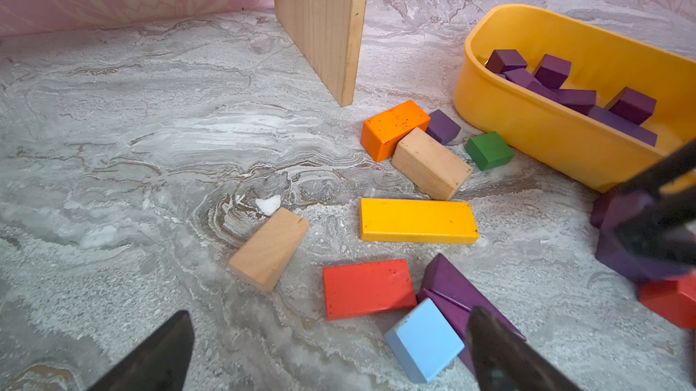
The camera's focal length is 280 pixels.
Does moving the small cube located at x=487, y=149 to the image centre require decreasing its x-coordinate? yes
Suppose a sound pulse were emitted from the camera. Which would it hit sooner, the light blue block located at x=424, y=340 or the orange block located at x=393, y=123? the light blue block
